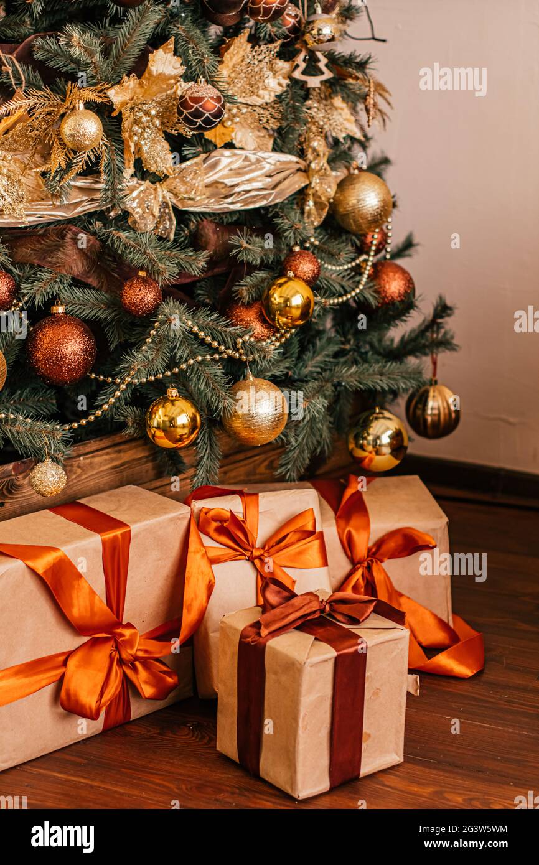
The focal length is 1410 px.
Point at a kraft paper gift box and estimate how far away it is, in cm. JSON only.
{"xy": [312, 698], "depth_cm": 136.3}
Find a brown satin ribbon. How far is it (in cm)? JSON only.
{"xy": [343, 674], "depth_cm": 137.5}
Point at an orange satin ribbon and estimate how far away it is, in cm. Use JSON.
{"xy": [383, 587], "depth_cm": 162.5}
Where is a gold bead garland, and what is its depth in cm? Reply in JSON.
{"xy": [352, 264], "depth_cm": 180.5}
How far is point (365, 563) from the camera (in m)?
1.630
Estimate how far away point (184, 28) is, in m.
1.584
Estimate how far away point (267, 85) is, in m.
1.660
